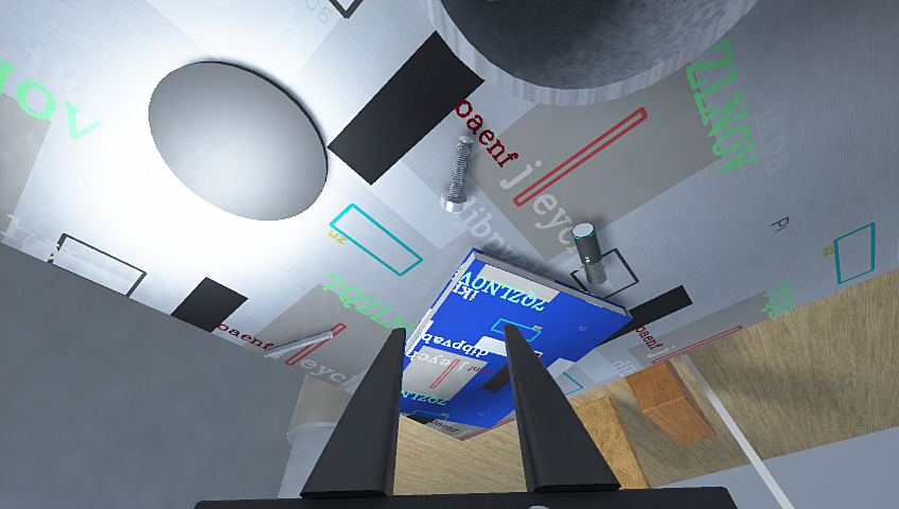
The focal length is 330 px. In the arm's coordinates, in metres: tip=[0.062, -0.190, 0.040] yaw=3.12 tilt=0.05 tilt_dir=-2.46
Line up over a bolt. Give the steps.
Bolt: pixel (455, 194)
Spot straight below the gripper: (444, 200)
Error right in the image ≈ 0.007 m
Error up in the image ≈ 0.002 m
Image right, in the arm's axes = (cos(yaw), sin(yaw)) = (cos(3.12), sin(3.12)) = (-1.000, 0.022)
Image up, in the arm's axes = (-sin(yaw), cos(yaw)) = (-0.022, -1.000)
Move = error right · image right + error up · image up = 0.007 · (-1.000, 0.022) + 0.002 · (-0.022, -1.000) = (-0.007, -0.002) m
New position = tip + move = (0.062, -0.190) + (-0.007, -0.002) = (0.055, -0.192) m
Length of the move = √((-0.007)² + (-0.002)²) = 0.007 m
Lined up to begin with (within 0.02 m)? 0.007 < 0.02, so yes
